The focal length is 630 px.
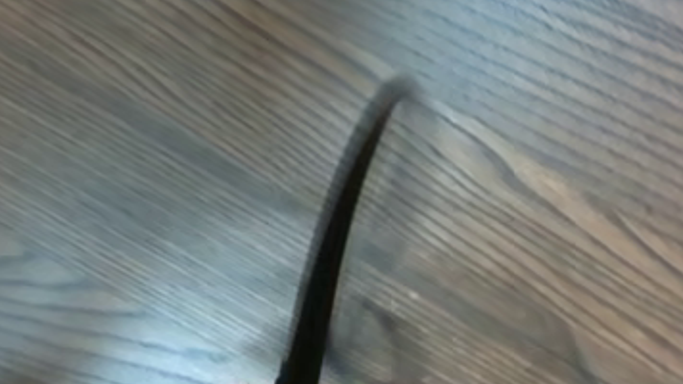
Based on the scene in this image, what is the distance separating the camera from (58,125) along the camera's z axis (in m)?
0.274

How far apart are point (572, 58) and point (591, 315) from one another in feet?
0.413

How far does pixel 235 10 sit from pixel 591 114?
0.161 meters

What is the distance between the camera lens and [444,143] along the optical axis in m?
0.286

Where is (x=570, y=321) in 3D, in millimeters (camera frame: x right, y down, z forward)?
(111, 64, 318)

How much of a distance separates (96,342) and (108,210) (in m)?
0.075

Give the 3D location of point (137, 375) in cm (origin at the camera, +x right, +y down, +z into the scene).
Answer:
(-10.8, 9.7, 31.8)

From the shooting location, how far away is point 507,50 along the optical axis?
0.900 feet

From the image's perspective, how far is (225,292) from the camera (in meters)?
0.305

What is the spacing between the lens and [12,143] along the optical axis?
27.5 cm

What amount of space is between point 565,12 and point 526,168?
0.222 ft

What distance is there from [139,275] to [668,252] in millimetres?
252

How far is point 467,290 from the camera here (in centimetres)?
31.0

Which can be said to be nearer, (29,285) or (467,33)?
(467,33)

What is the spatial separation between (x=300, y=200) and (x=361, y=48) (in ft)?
0.242

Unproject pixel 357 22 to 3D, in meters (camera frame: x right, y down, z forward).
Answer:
(0.006, -0.072, 0.267)

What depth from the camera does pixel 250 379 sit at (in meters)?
0.321

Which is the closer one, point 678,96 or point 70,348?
point 678,96

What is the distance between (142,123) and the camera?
0.904ft

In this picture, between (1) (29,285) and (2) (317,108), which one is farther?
(1) (29,285)

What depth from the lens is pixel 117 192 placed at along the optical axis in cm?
28.5
